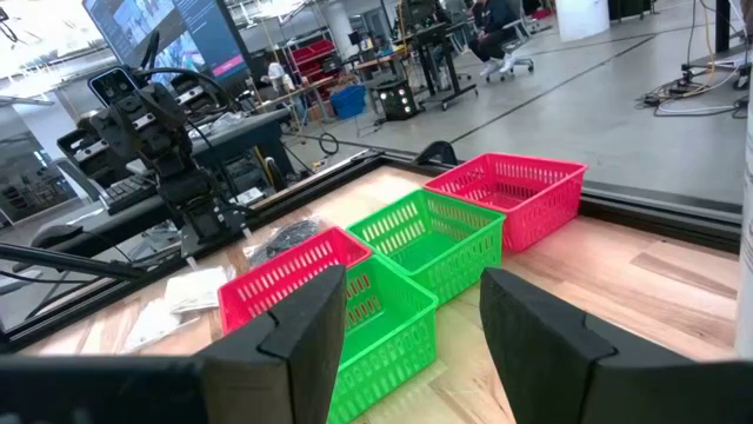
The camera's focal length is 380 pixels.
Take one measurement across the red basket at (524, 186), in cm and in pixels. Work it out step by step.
Physical span ≈ 14.0 cm
Edge pixels: (442, 193), (576, 211)
Span in pixels = √((576 − 442)² + (211 − 193)²) = 135 px
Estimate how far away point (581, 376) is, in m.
0.06
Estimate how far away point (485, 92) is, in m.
5.02
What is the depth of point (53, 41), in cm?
356.2
